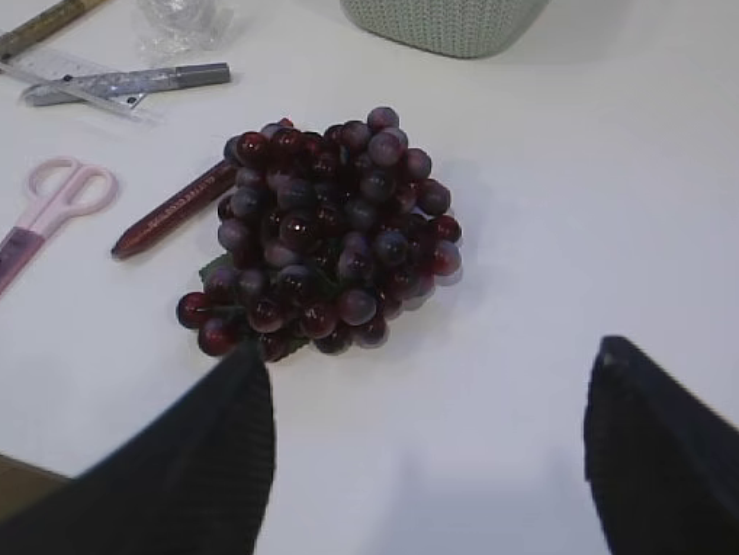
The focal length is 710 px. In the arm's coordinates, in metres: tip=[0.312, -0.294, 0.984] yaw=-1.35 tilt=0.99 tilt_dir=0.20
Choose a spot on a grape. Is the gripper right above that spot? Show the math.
Grape: pixel (321, 237)
Spot straight below the gripper: (400, 542)
Gap right in the image ≈ -0.040 m
Gap up in the image ≈ 0.129 m
Image right, in the arm's axes = (cos(yaw), sin(yaw)) = (cos(-1.35), sin(-1.35)) = (0.219, -0.976)
Image up, in the arm's axes = (-sin(yaw), cos(yaw)) = (0.976, 0.219)
Move = gap right × image right + gap up × image up = -0.040 × (0.219, -0.976) + 0.129 × (0.976, 0.219) = (0.117, 0.067) m
New position = tip + move = (0.312, -0.294) + (0.117, 0.067) = (0.429, -0.227) m
Distance to move = √(0.117² + 0.067²) = 0.135 m
Lined up (within 0.02 m)? 0.135 ≥ 0.02, so no
